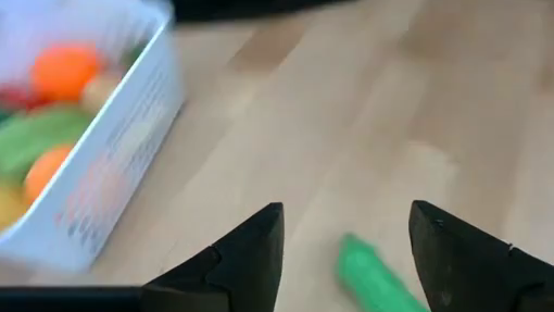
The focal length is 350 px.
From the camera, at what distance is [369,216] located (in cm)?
26.6

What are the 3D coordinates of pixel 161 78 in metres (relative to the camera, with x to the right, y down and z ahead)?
(-0.086, -0.058, 0.272)

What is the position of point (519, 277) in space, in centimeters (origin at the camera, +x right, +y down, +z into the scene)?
(4.3, 2.2, 5.9)

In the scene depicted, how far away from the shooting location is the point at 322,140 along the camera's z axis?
30.5 cm

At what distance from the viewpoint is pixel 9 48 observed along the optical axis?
0.299 metres

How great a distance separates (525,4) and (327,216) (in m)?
0.390

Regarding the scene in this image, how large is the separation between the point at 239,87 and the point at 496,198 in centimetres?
24.6

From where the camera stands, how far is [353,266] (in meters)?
0.220

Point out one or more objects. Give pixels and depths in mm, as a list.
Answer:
- vegetable (388, 300): 206 mm

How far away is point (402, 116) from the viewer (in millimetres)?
319

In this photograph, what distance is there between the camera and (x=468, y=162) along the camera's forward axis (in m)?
0.291

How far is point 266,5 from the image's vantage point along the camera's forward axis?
38.9 cm

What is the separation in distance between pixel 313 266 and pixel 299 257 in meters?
0.012

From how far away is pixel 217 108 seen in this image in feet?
1.069

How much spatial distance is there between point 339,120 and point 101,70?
0.707 ft

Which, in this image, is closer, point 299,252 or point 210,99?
point 299,252

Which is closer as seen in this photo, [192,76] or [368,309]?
[368,309]
